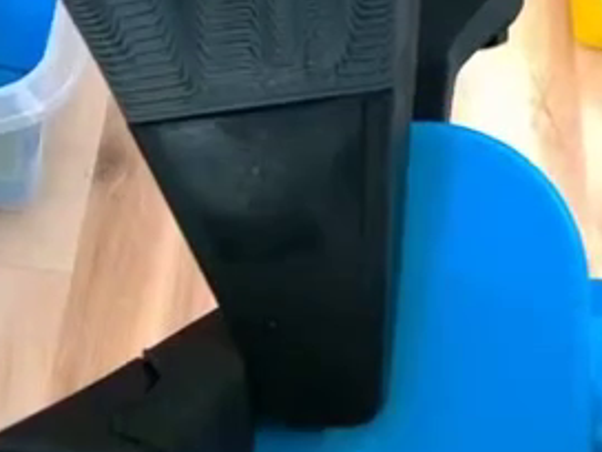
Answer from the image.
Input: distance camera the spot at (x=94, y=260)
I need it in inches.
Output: about 15.0 inches
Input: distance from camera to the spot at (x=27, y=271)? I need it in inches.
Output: about 14.7 inches
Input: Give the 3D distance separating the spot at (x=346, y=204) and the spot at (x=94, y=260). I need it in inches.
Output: about 12.8 inches
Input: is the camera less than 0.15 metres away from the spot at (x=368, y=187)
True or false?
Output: true
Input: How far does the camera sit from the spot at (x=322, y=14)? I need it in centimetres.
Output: about 7.1 centimetres
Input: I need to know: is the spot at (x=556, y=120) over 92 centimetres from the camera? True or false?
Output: false
